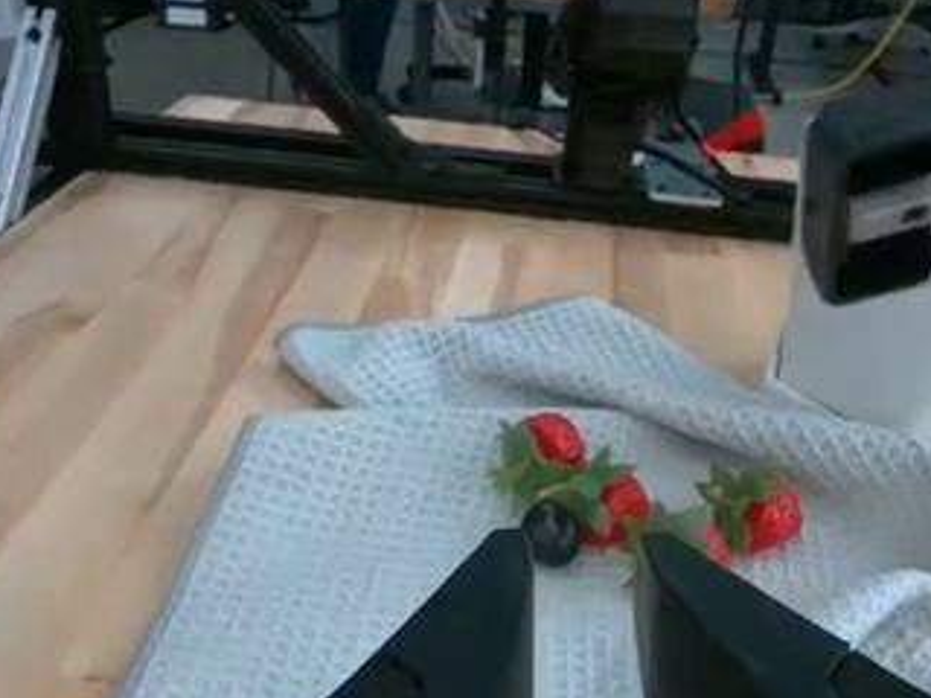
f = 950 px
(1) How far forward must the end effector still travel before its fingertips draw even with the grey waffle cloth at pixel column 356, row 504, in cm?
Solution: 24.7 centimeters
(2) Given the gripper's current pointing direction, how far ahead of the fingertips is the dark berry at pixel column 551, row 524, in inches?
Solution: 8.9 inches
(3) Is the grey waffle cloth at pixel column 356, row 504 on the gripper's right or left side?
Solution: left
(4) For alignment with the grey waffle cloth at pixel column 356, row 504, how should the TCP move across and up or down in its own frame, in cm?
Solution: left 7.4 centimeters / down 11.3 centimeters
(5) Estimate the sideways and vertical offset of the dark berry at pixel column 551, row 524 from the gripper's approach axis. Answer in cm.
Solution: right 0.3 centimeters / down 11.1 centimeters
